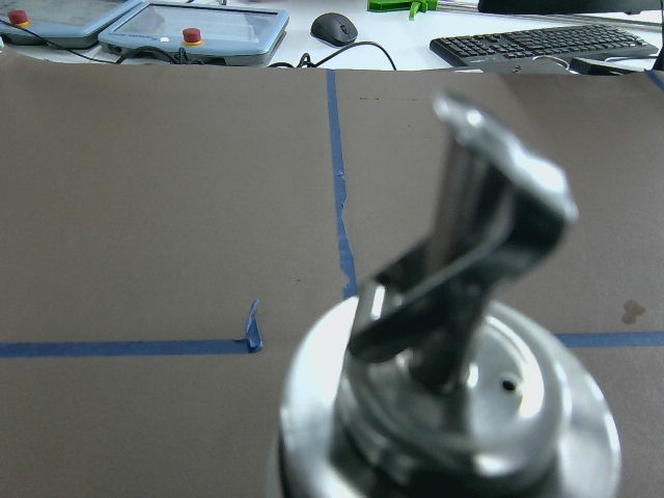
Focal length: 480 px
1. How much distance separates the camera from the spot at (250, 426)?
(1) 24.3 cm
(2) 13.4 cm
(1)
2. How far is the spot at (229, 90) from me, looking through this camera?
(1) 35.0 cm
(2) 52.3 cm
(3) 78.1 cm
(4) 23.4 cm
(2)
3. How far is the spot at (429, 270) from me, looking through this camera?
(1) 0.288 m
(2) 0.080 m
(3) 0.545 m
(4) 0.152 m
(4)
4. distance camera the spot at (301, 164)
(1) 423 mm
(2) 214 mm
(1)
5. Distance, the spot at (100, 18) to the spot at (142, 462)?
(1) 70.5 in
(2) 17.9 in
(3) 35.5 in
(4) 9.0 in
(3)
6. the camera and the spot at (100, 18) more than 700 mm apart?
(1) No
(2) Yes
(2)
